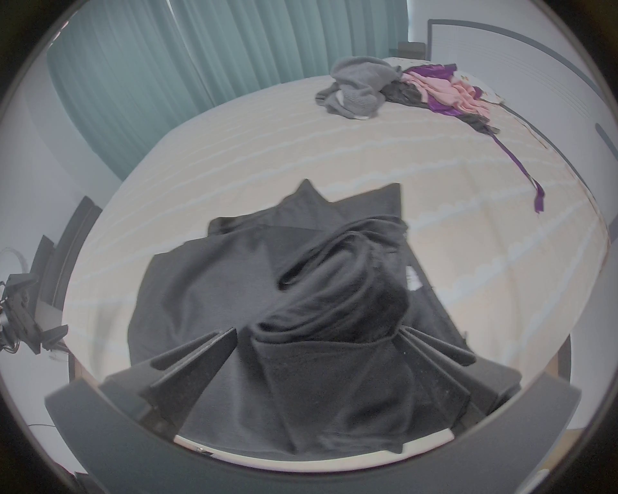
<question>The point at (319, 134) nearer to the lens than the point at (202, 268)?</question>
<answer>Nope</answer>
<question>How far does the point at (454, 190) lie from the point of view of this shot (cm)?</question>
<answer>15.8cm</answer>
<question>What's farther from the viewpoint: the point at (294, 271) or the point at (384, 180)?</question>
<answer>The point at (384, 180)</answer>
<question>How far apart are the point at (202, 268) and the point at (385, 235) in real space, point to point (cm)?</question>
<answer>17.0cm</answer>
